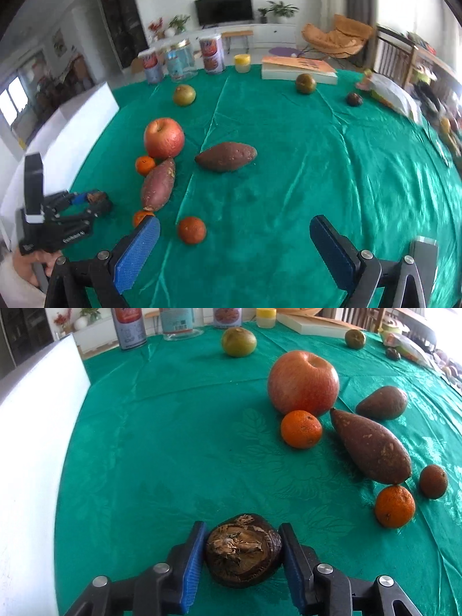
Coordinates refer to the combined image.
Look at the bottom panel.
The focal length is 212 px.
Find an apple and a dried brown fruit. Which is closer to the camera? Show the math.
Apple: at (303, 382), depth: about 15.6 cm
Dried brown fruit: at (243, 555), depth: about 9.2 cm
Depths: 9.2 < 15.6
Closer: dried brown fruit
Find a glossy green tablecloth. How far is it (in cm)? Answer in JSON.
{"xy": [162, 439], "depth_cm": 17.7}
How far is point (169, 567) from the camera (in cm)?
7.5
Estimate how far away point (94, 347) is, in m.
1.820
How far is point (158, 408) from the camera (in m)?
0.204
